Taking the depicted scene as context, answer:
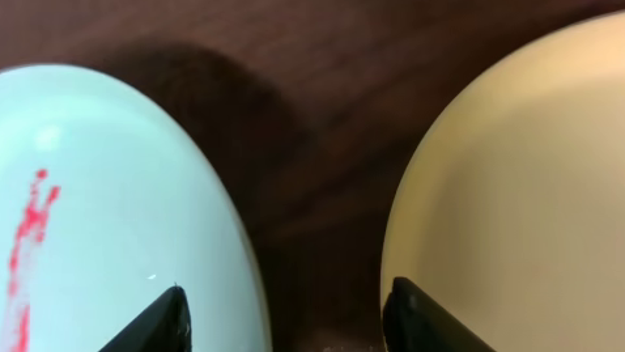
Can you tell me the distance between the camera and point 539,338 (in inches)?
5.47

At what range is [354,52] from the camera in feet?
0.581

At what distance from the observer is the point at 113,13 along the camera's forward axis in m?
0.205

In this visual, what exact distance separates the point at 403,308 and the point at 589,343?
0.092 metres

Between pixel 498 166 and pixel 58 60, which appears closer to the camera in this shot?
pixel 498 166

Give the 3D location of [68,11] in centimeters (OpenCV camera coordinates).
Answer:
(-12.9, -8.7, 21.0)

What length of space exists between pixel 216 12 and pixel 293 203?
0.099 metres

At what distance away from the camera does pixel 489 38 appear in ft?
0.556

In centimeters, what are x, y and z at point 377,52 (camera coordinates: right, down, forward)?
(2.6, -5.1, 17.6)

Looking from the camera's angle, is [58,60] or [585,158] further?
[58,60]

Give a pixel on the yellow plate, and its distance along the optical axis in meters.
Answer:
(569, 164), 0.150 meters

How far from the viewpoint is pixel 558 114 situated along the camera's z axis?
0.151 m

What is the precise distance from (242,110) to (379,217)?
0.238ft

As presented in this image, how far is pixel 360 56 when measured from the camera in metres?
0.177

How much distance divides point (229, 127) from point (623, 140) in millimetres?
142

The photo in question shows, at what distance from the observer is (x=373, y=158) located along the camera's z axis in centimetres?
16.6

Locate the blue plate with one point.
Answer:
(123, 189)

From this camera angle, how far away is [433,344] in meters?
0.069
